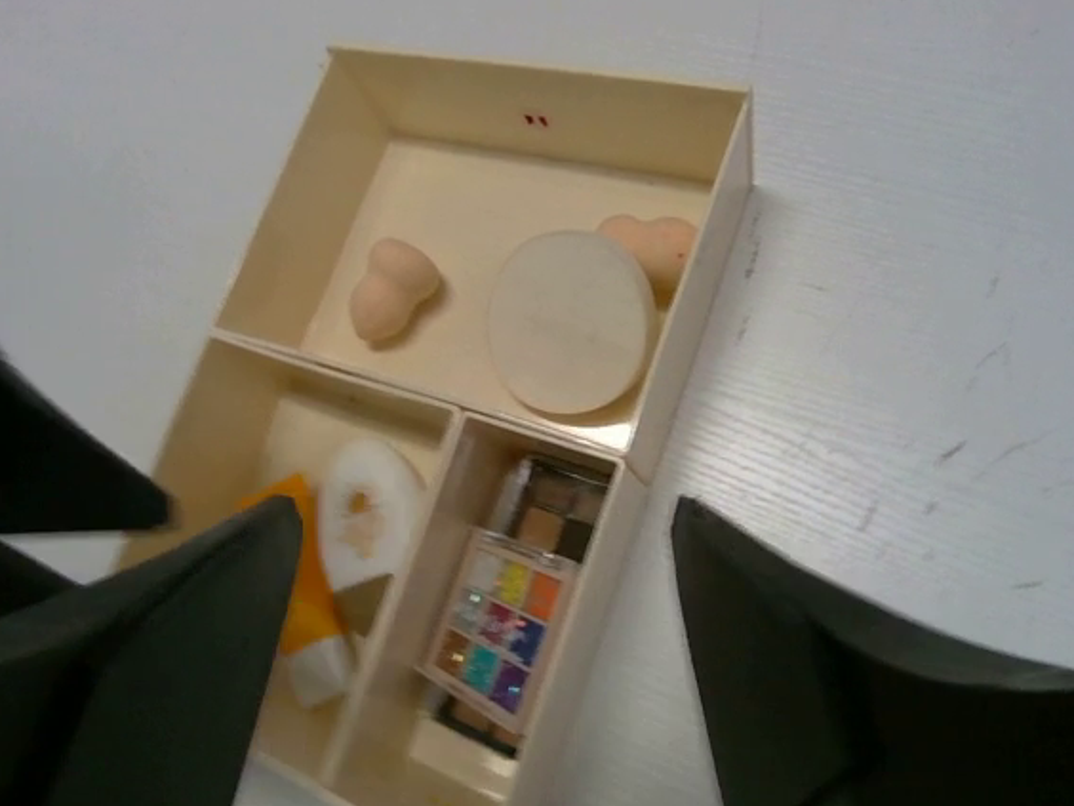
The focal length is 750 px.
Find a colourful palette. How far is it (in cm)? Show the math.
Position in the image: (501, 627)
Edges: (470, 707), (528, 547)
Span in pixels = √((528 − 470)² + (707 − 547)²) = 170 px
Physical span ≈ 7.0 cm
Distance = focal length × physical span ÷ span in pixels = 750 × 7.0 ÷ 170 = 30.9 cm
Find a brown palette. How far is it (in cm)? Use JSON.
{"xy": [558, 503], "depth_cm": 34.6}
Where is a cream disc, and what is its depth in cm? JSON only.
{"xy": [570, 319], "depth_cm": 35.3}
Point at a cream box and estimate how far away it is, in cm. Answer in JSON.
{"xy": [730, 214], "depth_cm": 34.4}
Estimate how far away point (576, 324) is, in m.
0.352
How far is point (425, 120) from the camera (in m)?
0.424
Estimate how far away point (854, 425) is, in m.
0.334
